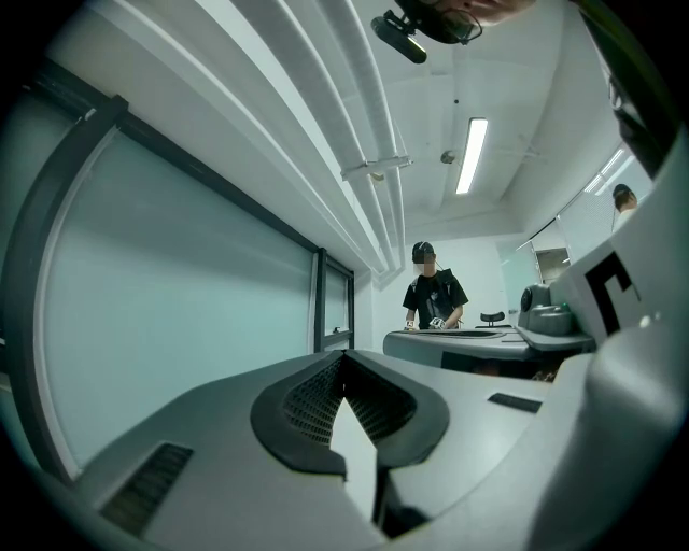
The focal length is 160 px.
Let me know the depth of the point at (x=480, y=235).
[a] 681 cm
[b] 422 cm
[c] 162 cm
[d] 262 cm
d

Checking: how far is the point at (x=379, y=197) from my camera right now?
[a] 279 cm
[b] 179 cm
a

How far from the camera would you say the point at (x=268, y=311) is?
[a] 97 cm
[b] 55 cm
a

